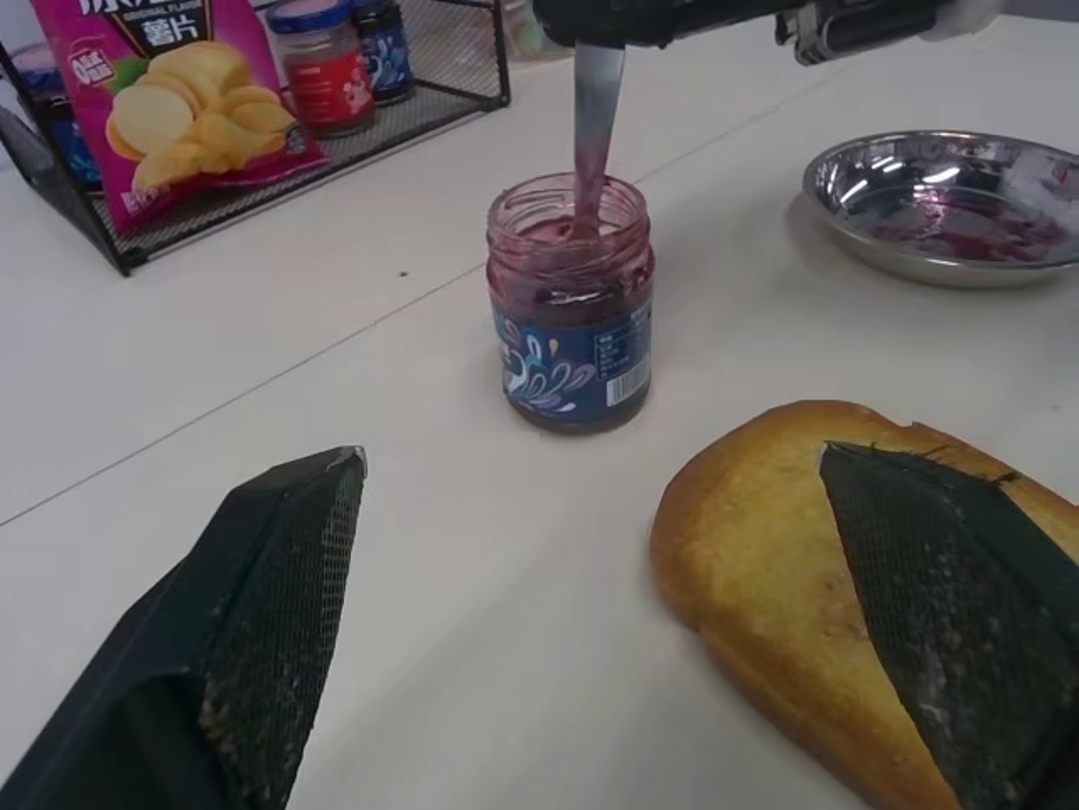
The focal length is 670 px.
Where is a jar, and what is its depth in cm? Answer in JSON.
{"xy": [570, 296], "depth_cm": 20.3}
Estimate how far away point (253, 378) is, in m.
0.287
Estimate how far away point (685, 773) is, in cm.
15.9
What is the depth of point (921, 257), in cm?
27.3
